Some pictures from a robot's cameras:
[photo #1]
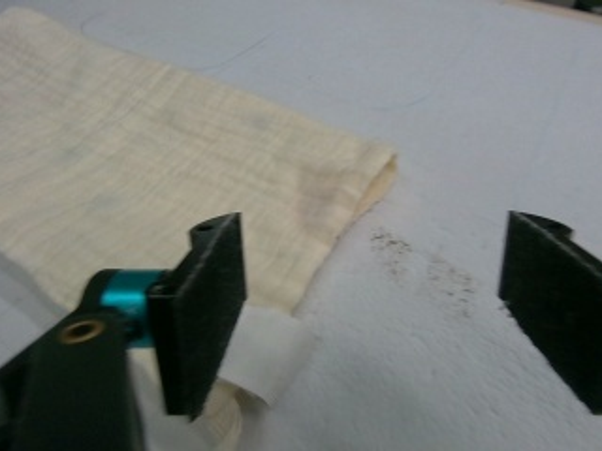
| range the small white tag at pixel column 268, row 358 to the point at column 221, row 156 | 11.3 cm |
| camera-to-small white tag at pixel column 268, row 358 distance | 14.1 cm |
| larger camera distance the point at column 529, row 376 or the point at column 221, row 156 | The point at column 221, row 156 |
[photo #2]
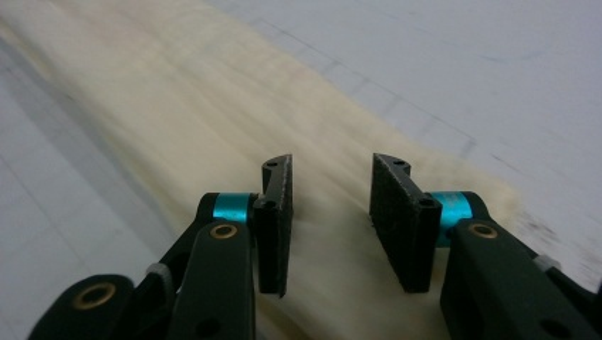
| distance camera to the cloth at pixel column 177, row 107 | 14.2 cm |
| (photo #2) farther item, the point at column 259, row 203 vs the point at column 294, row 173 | The point at column 294, row 173 |
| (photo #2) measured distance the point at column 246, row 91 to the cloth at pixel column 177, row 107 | 3.3 cm |
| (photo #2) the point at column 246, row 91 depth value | 14.8 cm |
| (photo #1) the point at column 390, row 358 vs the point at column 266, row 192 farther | The point at column 266, row 192 |
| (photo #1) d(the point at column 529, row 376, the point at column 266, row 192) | 13.4 cm |
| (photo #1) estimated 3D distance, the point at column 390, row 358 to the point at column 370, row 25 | 26.9 cm |
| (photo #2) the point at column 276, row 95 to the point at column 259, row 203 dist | 8.8 cm |
